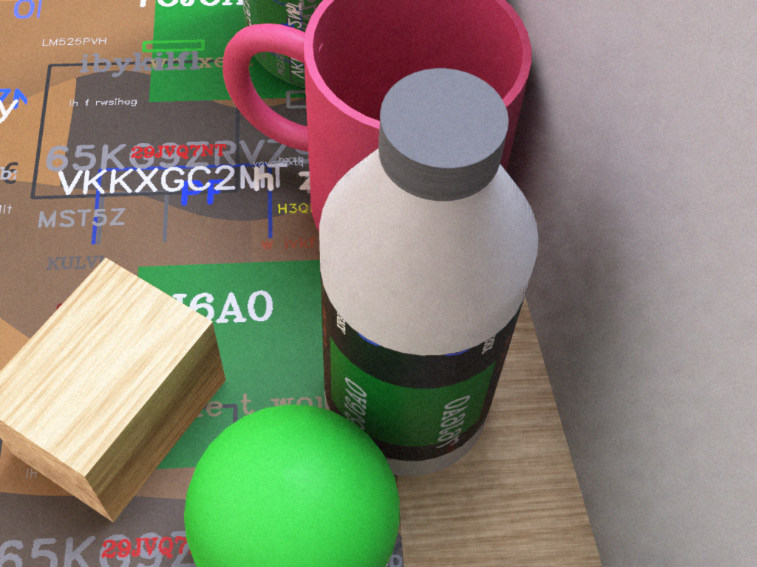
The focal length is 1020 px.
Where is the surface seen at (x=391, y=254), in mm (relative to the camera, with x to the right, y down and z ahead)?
(3, -7, 255)

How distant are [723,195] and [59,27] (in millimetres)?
342

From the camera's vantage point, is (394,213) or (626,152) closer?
(394,213)

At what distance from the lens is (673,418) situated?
265 millimetres

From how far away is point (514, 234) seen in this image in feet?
0.865

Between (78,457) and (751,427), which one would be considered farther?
(78,457)

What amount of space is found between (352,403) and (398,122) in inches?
4.57

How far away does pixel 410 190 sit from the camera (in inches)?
9.48

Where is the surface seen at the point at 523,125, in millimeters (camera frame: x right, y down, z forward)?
(53, -57, 369)

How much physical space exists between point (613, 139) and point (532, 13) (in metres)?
0.079

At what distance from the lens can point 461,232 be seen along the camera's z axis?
0.822 ft

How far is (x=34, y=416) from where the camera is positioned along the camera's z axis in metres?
0.318

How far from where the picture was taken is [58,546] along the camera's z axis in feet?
1.125

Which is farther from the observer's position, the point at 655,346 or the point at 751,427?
the point at 655,346

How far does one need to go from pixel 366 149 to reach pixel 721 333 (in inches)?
5.70

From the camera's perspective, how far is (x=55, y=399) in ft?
1.055

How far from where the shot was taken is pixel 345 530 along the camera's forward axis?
0.289 meters

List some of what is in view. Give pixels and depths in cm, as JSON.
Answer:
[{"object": "ball", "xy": [292, 494], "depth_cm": 28.6}, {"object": "block", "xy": [109, 387], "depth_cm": 32.4}]
